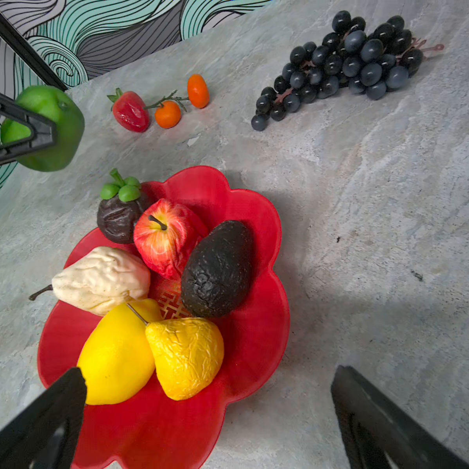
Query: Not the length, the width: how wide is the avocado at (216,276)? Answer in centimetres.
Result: 5.3 centimetres.
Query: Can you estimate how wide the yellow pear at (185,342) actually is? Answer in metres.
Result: 0.053 metres.
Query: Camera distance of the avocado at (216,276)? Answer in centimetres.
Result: 20.3 centimetres.
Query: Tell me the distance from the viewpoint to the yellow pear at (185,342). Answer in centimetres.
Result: 19.2 centimetres.
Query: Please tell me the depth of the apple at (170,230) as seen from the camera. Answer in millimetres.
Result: 231 millimetres.
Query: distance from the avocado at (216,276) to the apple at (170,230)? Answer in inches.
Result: 2.3 inches.
